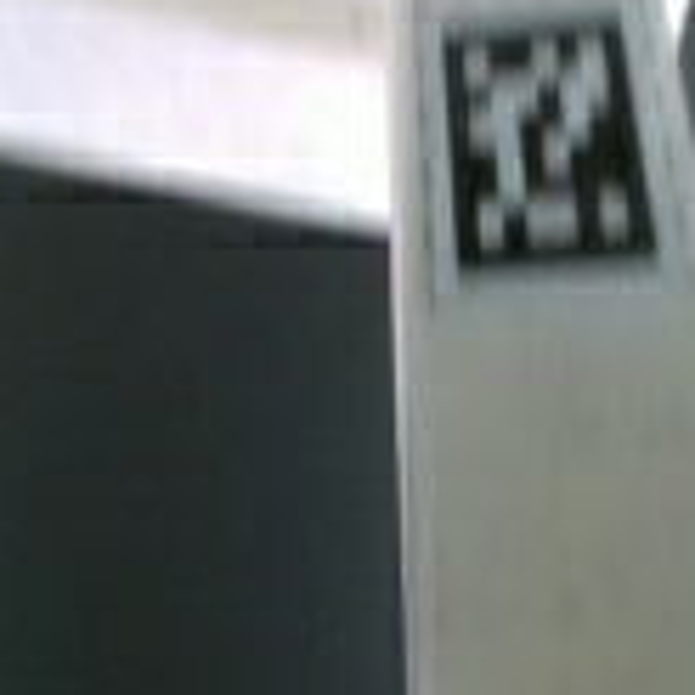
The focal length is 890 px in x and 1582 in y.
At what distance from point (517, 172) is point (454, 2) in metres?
0.016

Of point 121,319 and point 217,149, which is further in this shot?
point 121,319

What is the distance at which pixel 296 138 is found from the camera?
0.559ft

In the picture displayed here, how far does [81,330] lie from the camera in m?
0.226

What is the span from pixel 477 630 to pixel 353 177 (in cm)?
10.7

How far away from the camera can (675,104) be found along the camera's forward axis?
0.304 ft

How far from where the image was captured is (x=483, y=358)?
0.270 ft

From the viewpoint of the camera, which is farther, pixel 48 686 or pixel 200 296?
pixel 48 686

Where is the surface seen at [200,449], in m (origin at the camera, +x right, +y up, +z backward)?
(-0.040, -0.015, -0.243)

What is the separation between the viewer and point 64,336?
22.6cm

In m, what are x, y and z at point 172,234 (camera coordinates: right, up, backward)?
(-0.041, 0.015, -0.215)

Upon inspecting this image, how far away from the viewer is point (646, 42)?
0.315ft

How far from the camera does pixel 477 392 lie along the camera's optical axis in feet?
0.266

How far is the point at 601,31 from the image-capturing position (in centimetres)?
9.7

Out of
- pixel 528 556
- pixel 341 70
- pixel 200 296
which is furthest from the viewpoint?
pixel 200 296

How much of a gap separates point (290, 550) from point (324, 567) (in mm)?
11

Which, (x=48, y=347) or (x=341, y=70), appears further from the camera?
(x=48, y=347)

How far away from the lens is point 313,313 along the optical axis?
0.739ft

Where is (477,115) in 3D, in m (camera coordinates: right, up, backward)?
(0.014, 0.014, -0.093)

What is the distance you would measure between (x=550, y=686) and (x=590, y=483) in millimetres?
12

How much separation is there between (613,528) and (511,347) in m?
0.014

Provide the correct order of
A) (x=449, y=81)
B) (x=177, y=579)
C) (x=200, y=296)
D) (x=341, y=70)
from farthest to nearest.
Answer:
(x=177, y=579)
(x=200, y=296)
(x=341, y=70)
(x=449, y=81)
